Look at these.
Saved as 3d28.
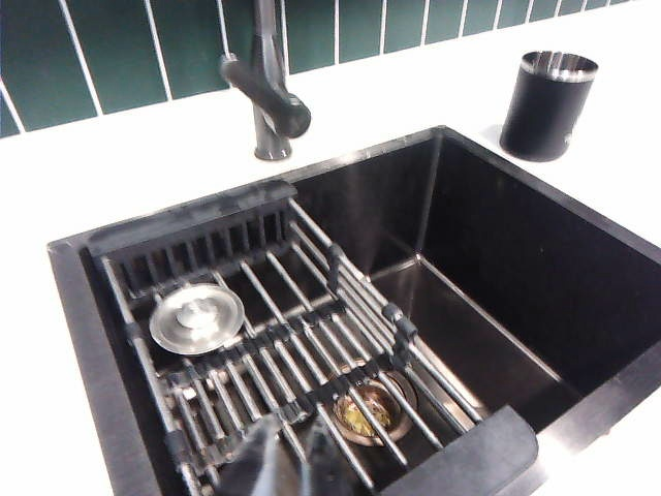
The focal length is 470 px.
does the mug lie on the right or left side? right
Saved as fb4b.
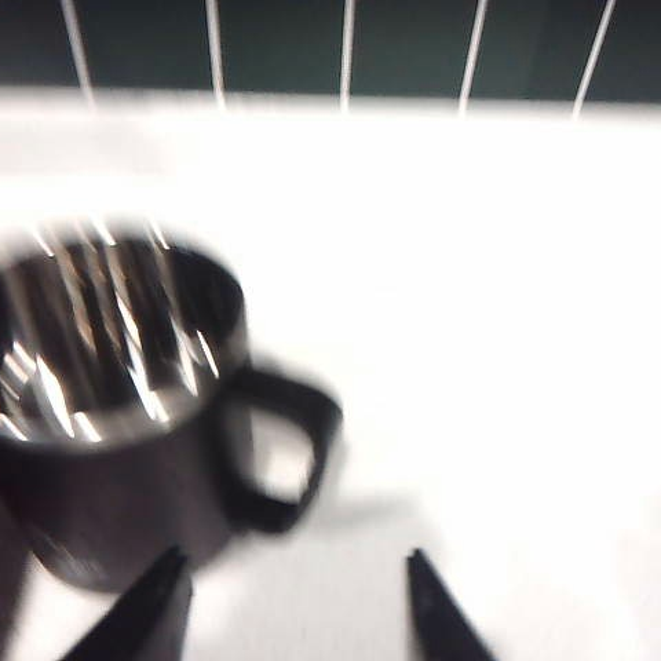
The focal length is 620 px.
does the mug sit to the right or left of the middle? left
